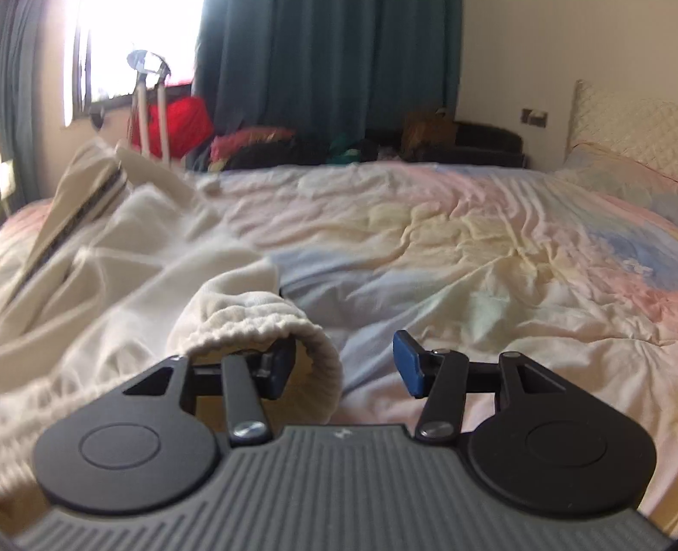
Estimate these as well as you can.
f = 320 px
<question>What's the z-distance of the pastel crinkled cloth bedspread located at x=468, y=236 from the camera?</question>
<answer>The depth is 48.2 centimeters.</answer>
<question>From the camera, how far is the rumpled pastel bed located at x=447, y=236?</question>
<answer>Estimated at 47.5 centimeters.</answer>
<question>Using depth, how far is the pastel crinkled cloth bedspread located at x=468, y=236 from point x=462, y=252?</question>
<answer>Somewhere around 7.0 centimeters.</answer>
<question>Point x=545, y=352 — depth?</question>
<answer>I'd say 23.8 centimeters.</answer>
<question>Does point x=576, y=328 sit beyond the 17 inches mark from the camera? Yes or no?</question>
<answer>No.</answer>
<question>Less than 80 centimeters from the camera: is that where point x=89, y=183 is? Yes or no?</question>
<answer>Yes.</answer>
